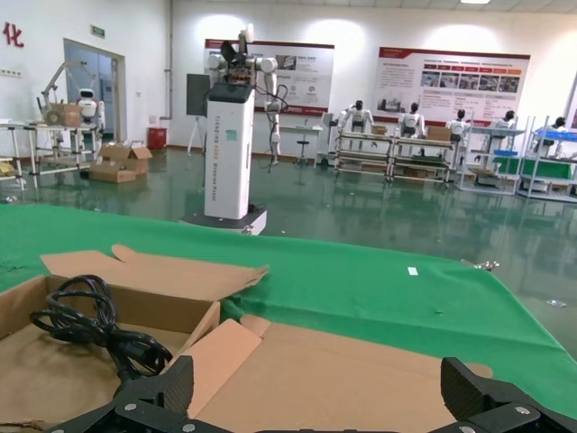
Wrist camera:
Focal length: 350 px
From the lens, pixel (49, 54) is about 474.5 cm away.
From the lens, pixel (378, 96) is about 644.1 cm away.
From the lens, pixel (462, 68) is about 614.4 cm away.
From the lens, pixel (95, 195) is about 391.7 cm away.
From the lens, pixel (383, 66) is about 631.6 cm away.
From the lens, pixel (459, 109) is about 629.9 cm away.
